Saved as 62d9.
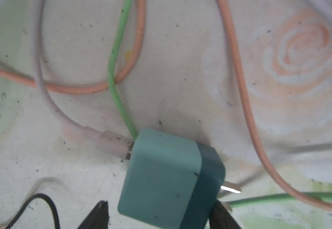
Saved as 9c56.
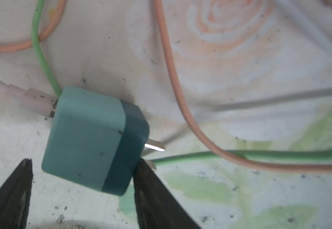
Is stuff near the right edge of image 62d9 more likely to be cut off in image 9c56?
no
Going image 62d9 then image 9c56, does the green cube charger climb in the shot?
yes
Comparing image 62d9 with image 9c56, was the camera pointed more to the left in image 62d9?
yes
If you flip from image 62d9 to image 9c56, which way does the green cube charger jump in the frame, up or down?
up
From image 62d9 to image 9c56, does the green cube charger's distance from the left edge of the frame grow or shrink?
shrink
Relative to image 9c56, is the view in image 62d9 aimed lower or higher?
higher
